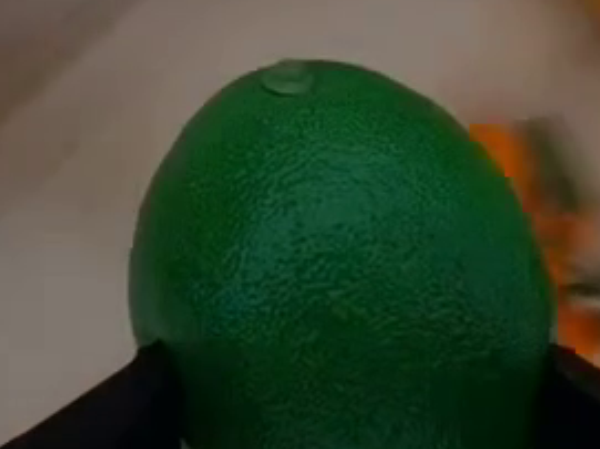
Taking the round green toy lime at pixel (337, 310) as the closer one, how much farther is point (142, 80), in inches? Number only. 4.6
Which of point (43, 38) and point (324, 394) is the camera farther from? point (43, 38)
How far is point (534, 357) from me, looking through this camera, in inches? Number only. 3.9
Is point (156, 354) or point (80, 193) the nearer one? point (156, 354)
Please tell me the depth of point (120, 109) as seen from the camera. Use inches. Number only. 8.1
